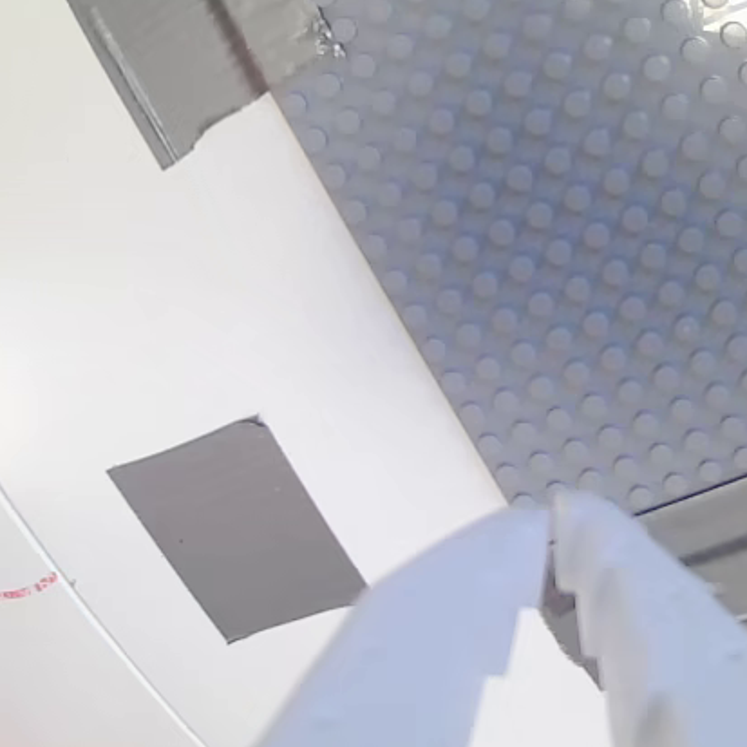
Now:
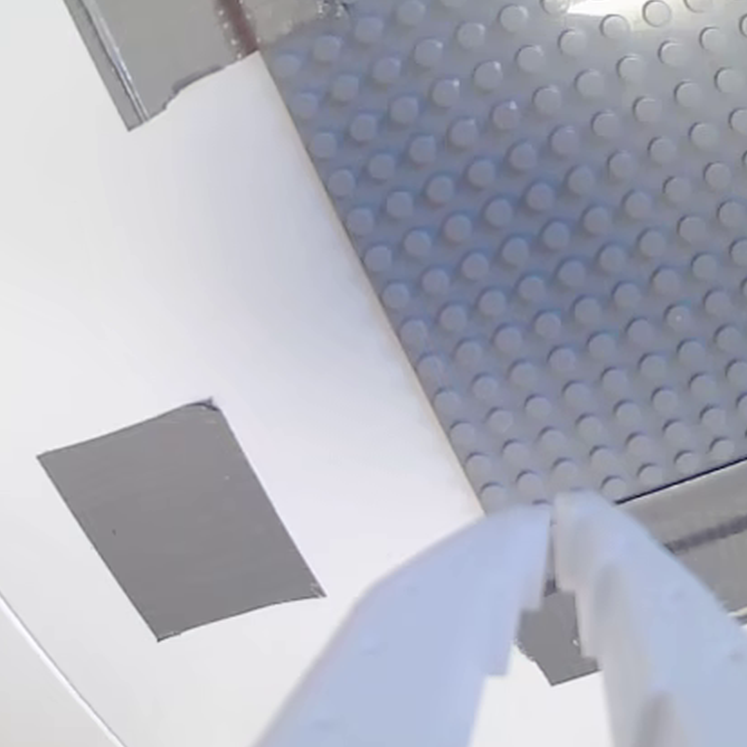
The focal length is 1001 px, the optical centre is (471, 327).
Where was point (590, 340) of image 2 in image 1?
[602, 353]
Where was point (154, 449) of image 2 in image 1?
[211, 463]
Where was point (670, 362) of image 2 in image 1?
[682, 372]
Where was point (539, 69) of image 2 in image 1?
[527, 94]
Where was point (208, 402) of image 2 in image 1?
[255, 418]
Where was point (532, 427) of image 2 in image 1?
[555, 439]
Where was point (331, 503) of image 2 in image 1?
[375, 513]
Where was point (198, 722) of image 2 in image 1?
[269, 722]
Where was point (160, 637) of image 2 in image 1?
[229, 640]
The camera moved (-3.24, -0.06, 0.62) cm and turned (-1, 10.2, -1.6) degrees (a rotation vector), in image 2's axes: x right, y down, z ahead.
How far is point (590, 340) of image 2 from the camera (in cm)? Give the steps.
In image 1: (602, 353)
Lens distortion: small
With the camera's turn undone = (602, 353) rotated by (1, -10.2, 1.6) degrees = (423, 336)
Shift in x = 423 - 590 = -167 px
Pixels from centre = 423 - 471 = -48 px
Depth = (focal length × move right - pixels from centre × move ahead) / shift = (1001 × (-3.24) - (-48) × 0.62) / (-167) = (-3243.24 - (-29.76)) / (-167) = -3213.48 / (-167) = 19.2 cm
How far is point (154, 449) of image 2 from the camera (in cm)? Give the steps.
In image 1: (211, 463)
Lens distortion: too large to triangulate
Depth ≈ 20.7 cm
